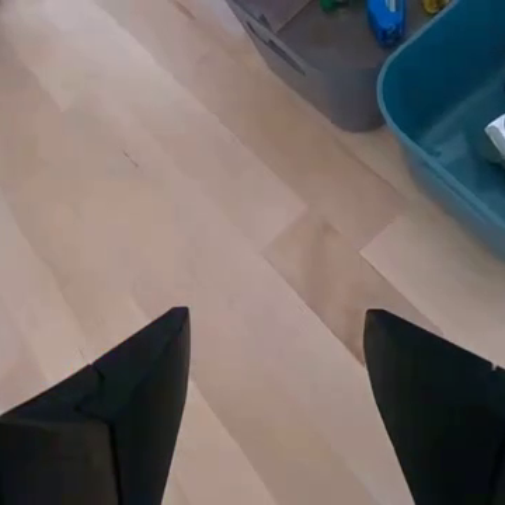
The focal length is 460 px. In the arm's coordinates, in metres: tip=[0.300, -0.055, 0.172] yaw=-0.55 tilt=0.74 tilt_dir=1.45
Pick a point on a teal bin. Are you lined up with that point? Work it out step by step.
Teal bin: at (445, 97)
Where the gripper would land if it went straight down: (364, 368)
Gap right in the image ≈ 0.064 m
Gap up in the image ≈ 0.164 m
Image right, in the arm's axes = (cos(yaw), sin(yaw)) = (cos(-0.55), sin(-0.55)) = (0.853, -0.523)
Image up, in the arm's axes = (-sin(yaw), cos(yaw)) = (0.523, 0.853)
Move = gap right × image right + gap up × image up = 0.064 × (0.853, -0.523) + 0.164 × (0.523, 0.853) = (0.140, 0.106) m
Target = tip + move = (0.300, -0.055) + (0.140, 0.106) = (0.440, 0.051) m
Length of the move = √(0.140² + 0.106²) = 0.176 m
Lined up (within 0.02 m)? 0.176 ≥ 0.02, so no
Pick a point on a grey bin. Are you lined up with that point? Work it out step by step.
Grey bin: at (320, 49)
Where the gripper would land if it went straight down: (364, 368)
Gap right in the image ≈ -0.015 m
Gap up in the image ≈ 0.235 m
Image right, in the arm's axes = (cos(yaw), sin(yaw)) = (cos(-0.55), sin(-0.55)) = (0.853, -0.523)
Image up, in the arm's axes = (-sin(yaw), cos(yaw)) = (0.523, 0.853)
Move = gap right × image right + gap up × image up = -0.015 × (0.853, -0.523) + 0.235 × (0.523, 0.853) = (0.110, 0.208) m
Target = tip + move = (0.300, -0.055) + (0.110, 0.208) = (0.410, 0.153) m
Length of the move = √(0.110² + 0.208²) = 0.235 m
Lined up (within 0.02 m)? 0.235 ≥ 0.02, so no
